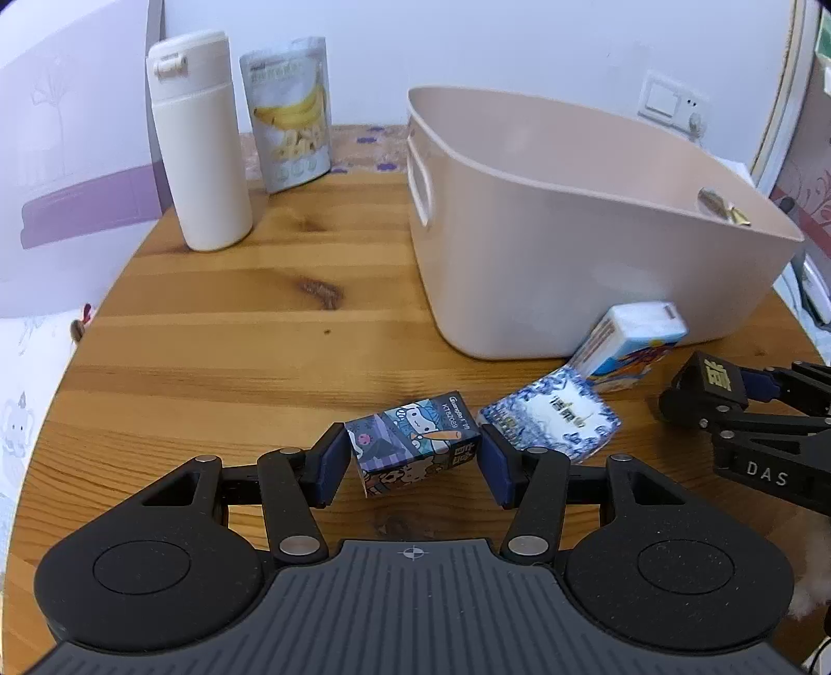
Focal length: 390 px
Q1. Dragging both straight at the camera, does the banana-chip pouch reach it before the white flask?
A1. No.

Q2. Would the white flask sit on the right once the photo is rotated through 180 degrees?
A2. Yes.

